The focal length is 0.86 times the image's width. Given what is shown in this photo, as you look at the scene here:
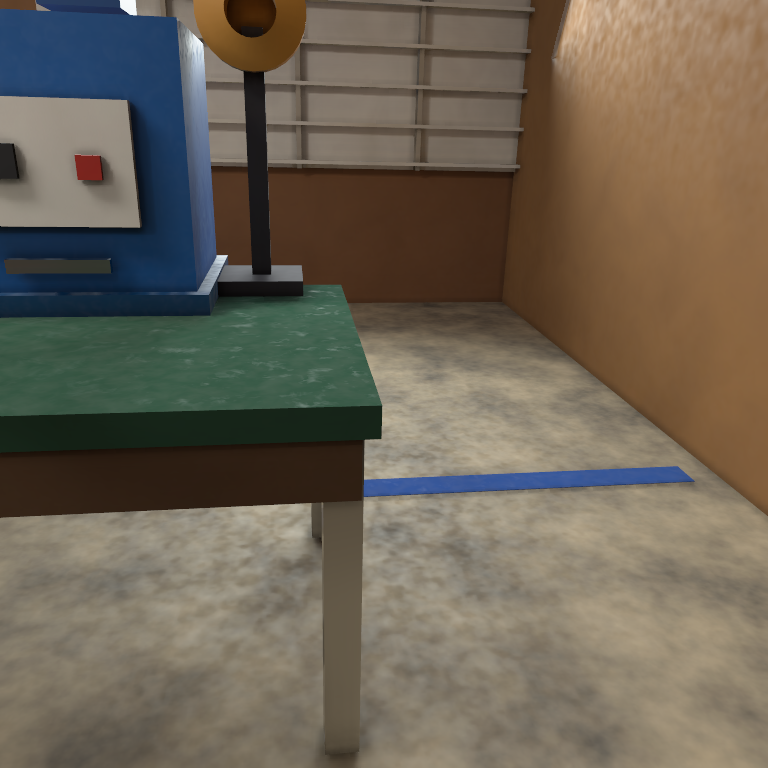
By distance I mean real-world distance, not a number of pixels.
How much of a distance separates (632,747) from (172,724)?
0.972 m

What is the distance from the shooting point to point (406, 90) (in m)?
4.438

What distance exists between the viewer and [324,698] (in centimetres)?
131.9

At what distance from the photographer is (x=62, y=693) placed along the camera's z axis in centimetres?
148.8

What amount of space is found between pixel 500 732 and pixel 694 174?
2.216m

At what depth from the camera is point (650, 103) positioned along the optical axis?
294.3cm

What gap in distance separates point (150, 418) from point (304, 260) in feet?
12.696

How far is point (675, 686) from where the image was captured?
5.095 feet

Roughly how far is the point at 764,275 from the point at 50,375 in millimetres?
2199

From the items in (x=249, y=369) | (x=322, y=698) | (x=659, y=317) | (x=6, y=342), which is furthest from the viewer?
(x=659, y=317)

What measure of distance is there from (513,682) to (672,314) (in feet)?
6.053

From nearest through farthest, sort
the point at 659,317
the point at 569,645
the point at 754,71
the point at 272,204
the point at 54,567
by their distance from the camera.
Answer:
the point at 569,645
the point at 54,567
the point at 754,71
the point at 659,317
the point at 272,204

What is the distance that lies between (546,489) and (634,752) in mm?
1093

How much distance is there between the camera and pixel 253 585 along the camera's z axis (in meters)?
1.857

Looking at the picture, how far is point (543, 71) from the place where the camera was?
4.159 metres

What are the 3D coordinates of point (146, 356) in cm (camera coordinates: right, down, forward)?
(-45.3, -5.2, 126.9)

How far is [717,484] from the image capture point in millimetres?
2471

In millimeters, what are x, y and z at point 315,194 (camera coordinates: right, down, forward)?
(-476, -1316, 4625)

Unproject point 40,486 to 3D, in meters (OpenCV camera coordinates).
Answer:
(-0.544, 0.162, 1.054)

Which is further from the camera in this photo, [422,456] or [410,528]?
[422,456]

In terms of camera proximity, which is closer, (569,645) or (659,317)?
(569,645)

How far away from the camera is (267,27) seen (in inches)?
63.98

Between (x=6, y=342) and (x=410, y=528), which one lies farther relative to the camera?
(x=410, y=528)
